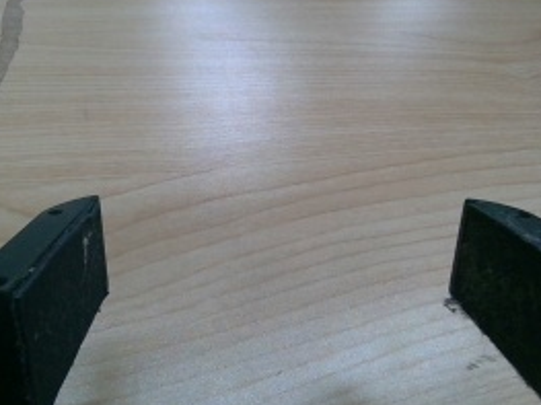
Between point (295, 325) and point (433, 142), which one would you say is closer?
point (295, 325)

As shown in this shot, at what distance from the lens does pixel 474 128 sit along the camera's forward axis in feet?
0.679

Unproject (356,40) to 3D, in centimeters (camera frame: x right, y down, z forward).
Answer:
(4.5, -8.6, 24.5)

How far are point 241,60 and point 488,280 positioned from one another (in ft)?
0.517

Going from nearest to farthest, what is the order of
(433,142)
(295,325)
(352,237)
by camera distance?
(295,325) → (352,237) → (433,142)

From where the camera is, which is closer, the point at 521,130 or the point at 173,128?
the point at 173,128

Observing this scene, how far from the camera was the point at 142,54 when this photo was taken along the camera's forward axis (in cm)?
20.2

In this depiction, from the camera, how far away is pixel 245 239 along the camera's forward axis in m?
0.143

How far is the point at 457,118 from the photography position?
211mm

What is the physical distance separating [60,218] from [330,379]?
0.079 m

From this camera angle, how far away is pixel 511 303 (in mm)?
84

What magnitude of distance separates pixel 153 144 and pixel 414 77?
0.137 meters

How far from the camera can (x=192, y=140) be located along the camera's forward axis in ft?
0.555

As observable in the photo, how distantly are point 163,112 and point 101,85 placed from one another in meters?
0.031

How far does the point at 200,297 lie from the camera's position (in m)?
0.126

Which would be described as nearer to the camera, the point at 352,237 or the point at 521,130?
the point at 352,237

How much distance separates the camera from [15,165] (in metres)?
0.145

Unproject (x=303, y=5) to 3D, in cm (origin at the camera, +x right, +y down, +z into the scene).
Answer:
(1.8, -11.3, 26.1)

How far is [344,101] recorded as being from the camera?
204 millimetres

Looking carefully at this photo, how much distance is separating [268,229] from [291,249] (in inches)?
0.41

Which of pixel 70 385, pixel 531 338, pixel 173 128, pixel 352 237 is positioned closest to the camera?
pixel 531 338

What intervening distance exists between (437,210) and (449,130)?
0.053m

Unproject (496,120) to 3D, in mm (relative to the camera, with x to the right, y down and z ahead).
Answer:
(103, -38, 215)
